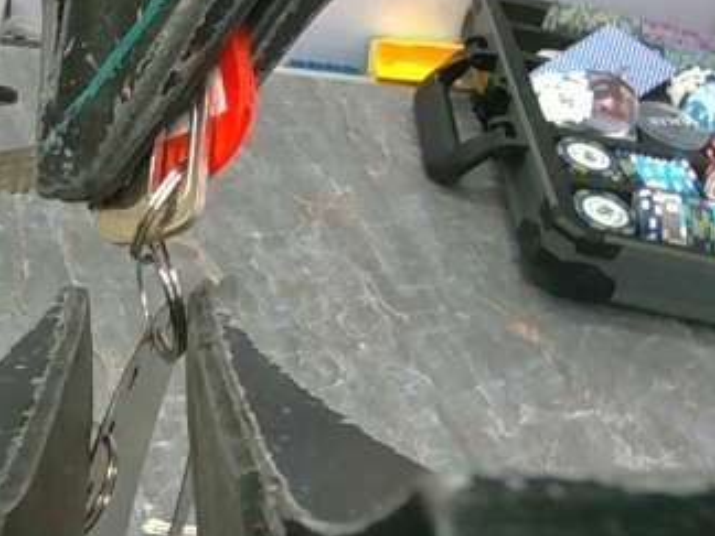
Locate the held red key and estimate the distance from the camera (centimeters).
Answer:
(228, 104), 12.8 centimeters

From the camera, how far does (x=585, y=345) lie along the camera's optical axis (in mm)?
594

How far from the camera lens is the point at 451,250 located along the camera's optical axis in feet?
2.059

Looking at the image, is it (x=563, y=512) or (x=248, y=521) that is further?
(x=248, y=521)

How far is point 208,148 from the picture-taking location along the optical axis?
0.129 m

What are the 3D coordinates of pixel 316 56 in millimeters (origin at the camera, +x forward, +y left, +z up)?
(838, 38, 186)

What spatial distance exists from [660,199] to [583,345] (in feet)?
0.325

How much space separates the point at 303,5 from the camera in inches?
5.03

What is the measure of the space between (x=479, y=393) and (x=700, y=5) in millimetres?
500

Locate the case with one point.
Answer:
(652, 270)

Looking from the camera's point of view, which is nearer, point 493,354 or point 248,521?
point 248,521

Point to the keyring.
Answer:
(140, 402)

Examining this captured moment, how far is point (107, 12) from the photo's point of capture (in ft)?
0.422

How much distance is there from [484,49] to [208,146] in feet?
2.123

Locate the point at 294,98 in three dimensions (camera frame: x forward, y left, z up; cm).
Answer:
(72.1, 4.9, 12.8)

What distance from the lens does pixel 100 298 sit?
0.509m

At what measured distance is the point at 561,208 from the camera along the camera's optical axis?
596 millimetres

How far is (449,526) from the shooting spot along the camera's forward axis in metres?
0.035

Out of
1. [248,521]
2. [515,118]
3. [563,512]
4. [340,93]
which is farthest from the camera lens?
[340,93]

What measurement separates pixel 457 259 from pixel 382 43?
27.3cm
